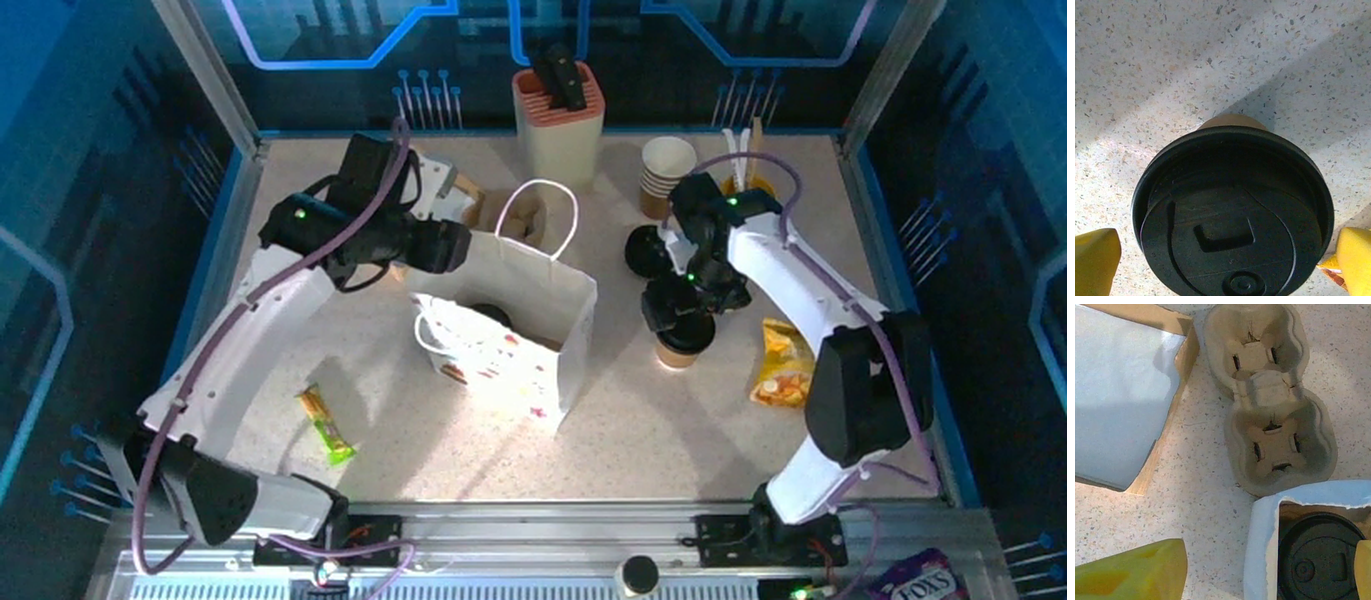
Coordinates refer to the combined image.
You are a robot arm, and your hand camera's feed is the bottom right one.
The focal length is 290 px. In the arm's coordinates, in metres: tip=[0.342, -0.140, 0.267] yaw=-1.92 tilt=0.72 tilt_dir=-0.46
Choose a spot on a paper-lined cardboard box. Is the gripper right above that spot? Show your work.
Paper-lined cardboard box: at (1097, 393)
Spot straight below the gripper: (1250, 531)
Error right in the image ≈ -0.190 m
Error up in the image ≈ 0.162 m
Image right, in the arm's axes = (cos(yaw), sin(yaw)) = (cos(-1.92), sin(-1.92)) = (-0.342, -0.940)
Image up, in the arm's axes = (-sin(yaw), cos(yaw)) = (0.940, -0.342)
Move = error right × image right + error up × image up = -0.190 × (-0.342, -0.940) + 0.162 × (0.940, -0.342) = (0.217, 0.123) m
New position = tip + move = (0.342, -0.140) + (0.217, 0.123) = (0.559, -0.017) m
Distance to move = √(0.217² + 0.123²) = 0.249 m
Lined up (within 0.02 m)? 0.249 ≥ 0.02, so no
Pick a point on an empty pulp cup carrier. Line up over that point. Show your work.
Empty pulp cup carrier: at (1270, 397)
Spot straight below the gripper: (1250, 531)
Error right in the image ≈ 0.016 m
Error up in the image ≈ 0.132 m
Image right, in the arm's axes = (cos(yaw), sin(yaw)) = (cos(-1.92), sin(-1.92)) = (-0.342, -0.940)
Image up, in the arm's axes = (-sin(yaw), cos(yaw)) = (0.940, -0.342)
Move = error right × image right + error up × image up = 0.016 × (-0.342, -0.940) + 0.132 × (0.940, -0.342) = (0.119, -0.060) m
New position = tip + move = (0.342, -0.140) + (0.119, -0.060) = (0.461, -0.200) m
Distance to move = √(0.119² + (-0.060)²) = 0.133 m
Lined up before moving (within 0.02 m)? 0.133 ≥ 0.02, so no
